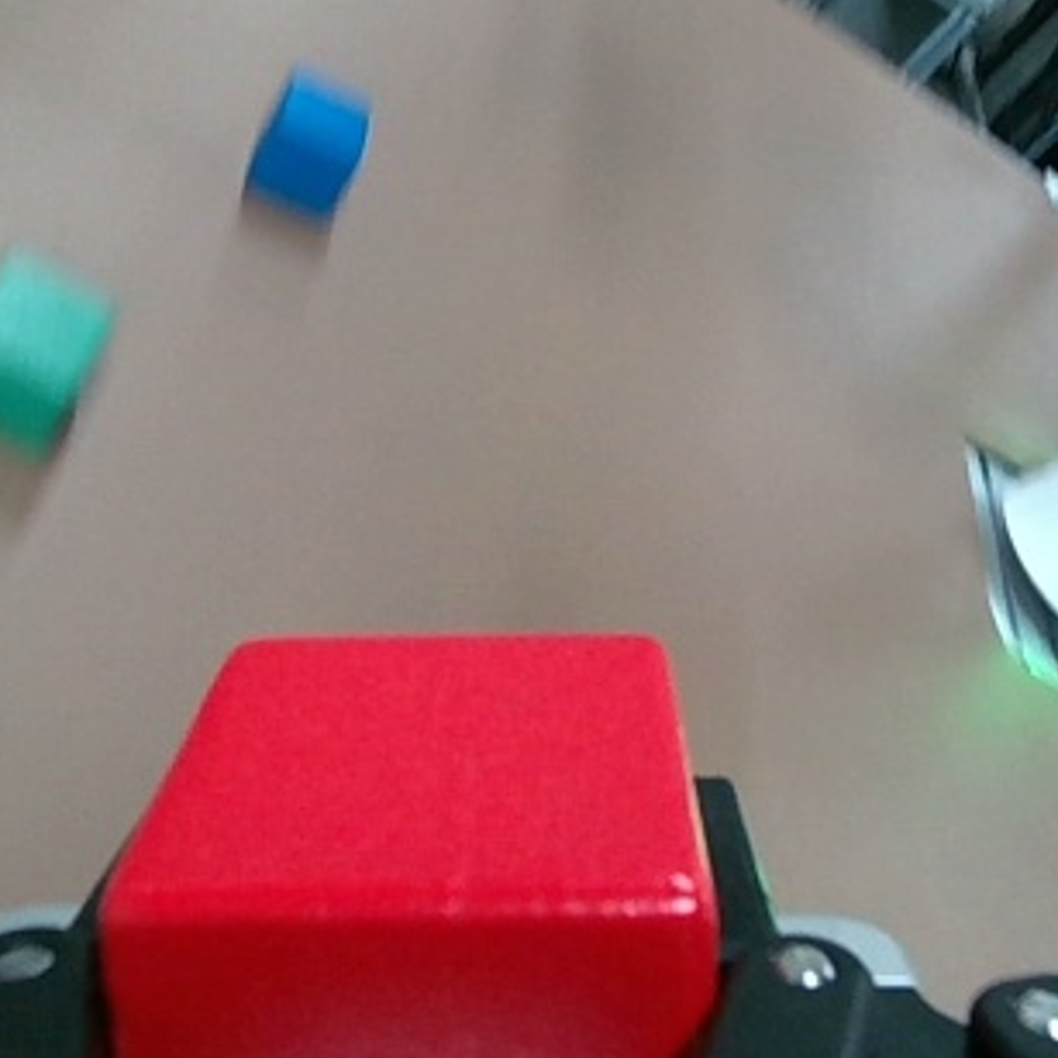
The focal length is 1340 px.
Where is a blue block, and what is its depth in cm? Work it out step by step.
Position in the image: (308, 153)
Endpoints: (284, 205), (340, 83)
Apparent span = sqrt((340 - 284)^2 + (205 - 83)^2) = 134 px
Actual span ≈ 7.4 cm
Depth = focal length * actual span / apparent span = 1340 * 7.4 / 134 = 74.0 cm
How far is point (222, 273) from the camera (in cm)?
68.0
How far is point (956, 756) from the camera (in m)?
0.750
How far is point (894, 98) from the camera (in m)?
1.419
